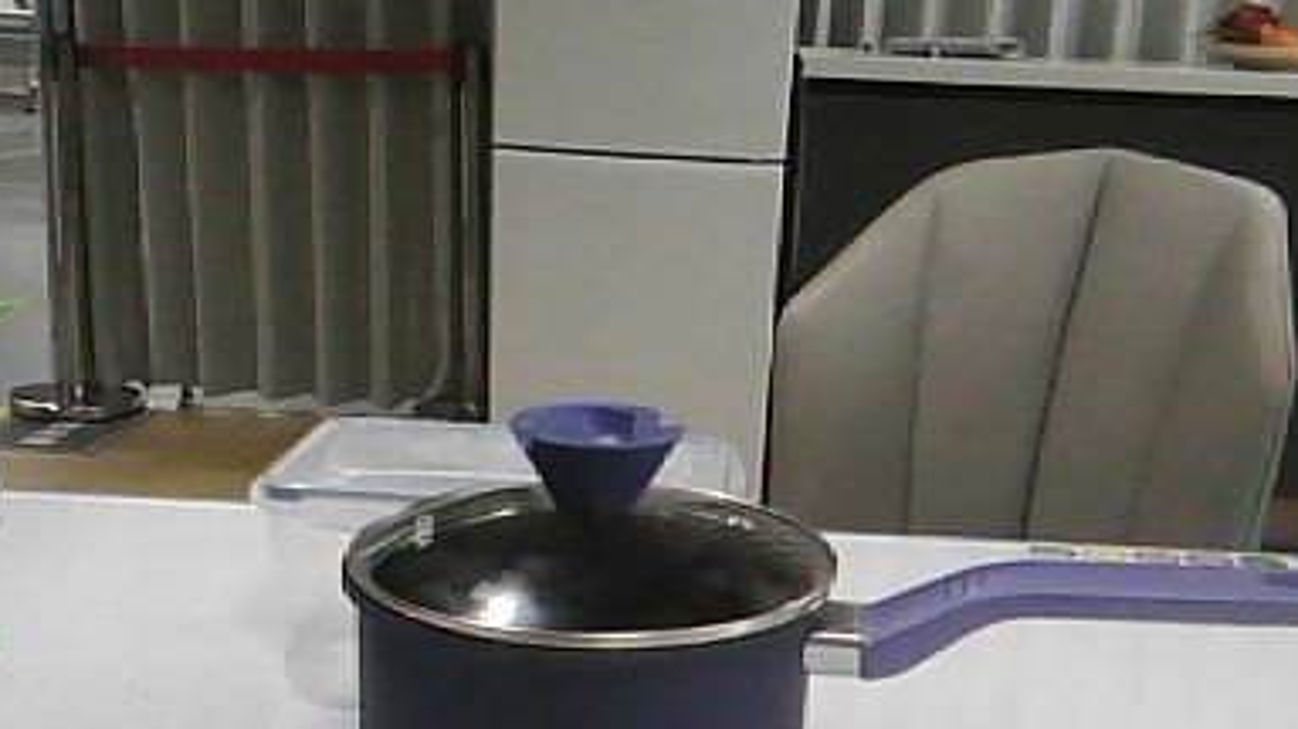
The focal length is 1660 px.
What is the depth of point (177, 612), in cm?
77.1
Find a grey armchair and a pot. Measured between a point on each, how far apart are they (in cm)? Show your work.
Grey armchair: pixel (1048, 354), depth: about 160.5 cm
Pot: pixel (594, 649), depth: about 50.9 cm
Offset in the image plane: about 48.0 cm
Depth offset = 160.5 - 50.9 = 109.6 cm
Distance = sqrt(offset in the image plane^2 + depth offset^2) = sqrt(48.0^2 + 109.6^2) = 119.7 cm
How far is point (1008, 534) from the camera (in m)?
1.635
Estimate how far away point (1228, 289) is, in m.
1.446
